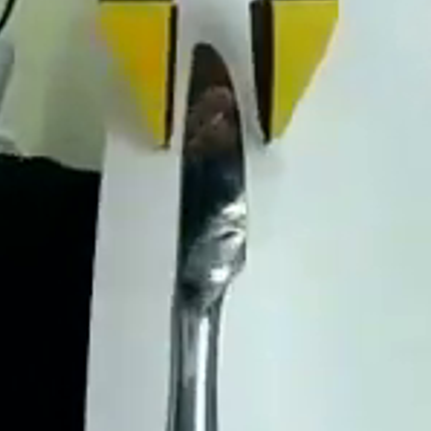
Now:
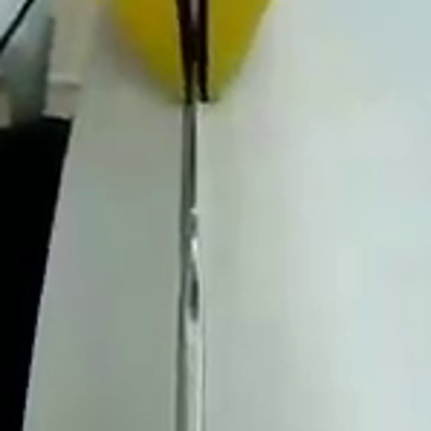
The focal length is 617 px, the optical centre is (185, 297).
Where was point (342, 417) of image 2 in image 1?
[390, 409]
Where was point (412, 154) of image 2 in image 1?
[410, 192]
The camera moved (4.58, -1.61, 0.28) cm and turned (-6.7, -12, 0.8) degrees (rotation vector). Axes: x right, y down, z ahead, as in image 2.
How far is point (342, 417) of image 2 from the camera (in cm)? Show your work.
In image 1: (390, 409)
Lens distortion: too large to triangulate
Depth ≈ 13.2 cm
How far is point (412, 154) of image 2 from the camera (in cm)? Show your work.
In image 1: (410, 192)
Lens distortion: too large to triangulate
Depth ≈ 16.1 cm
